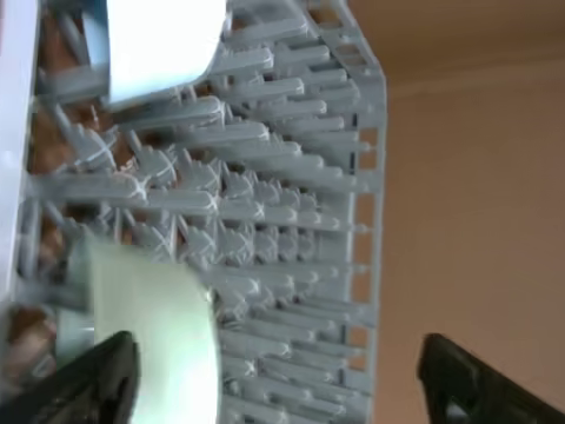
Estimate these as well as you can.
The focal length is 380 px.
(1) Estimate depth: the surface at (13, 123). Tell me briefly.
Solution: I'd estimate 11 centimetres.
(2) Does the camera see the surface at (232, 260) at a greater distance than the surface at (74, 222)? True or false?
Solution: True
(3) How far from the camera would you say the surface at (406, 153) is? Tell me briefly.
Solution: Maybe 69 centimetres.
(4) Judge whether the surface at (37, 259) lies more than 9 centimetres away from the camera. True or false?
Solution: True
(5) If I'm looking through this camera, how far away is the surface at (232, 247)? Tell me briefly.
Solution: It's roughly 36 centimetres from the lens.
